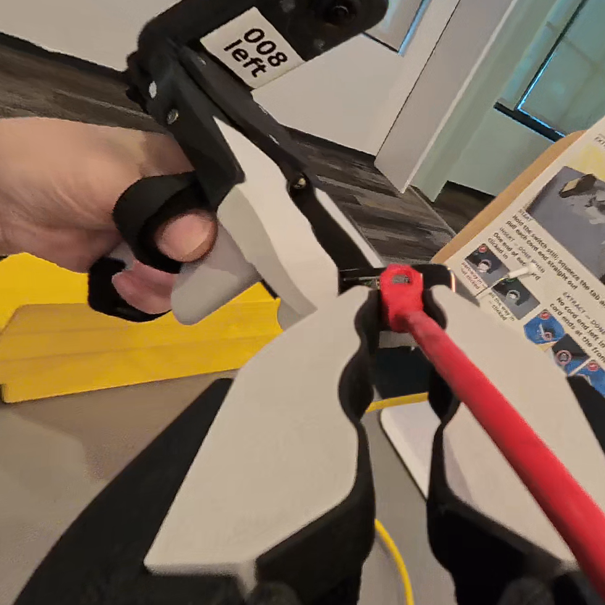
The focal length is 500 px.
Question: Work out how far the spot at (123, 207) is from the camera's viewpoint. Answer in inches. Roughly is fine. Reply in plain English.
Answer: Relative to the camera, the spot at (123, 207) sits at a depth of 8 inches.

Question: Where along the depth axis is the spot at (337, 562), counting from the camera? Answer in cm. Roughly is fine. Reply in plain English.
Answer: From the viewpoint of this photo, the spot at (337, 562) is 7 centimeters away.

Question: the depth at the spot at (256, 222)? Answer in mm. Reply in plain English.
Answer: Seen from the camera, the spot at (256, 222) lies at a depth of 163 millimeters.

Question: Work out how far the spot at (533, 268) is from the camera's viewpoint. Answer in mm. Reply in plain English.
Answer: The spot at (533, 268) appears at a camera distance of 397 millimeters.

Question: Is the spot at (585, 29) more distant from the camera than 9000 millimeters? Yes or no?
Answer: No

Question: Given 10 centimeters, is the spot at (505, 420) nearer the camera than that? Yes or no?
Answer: Yes

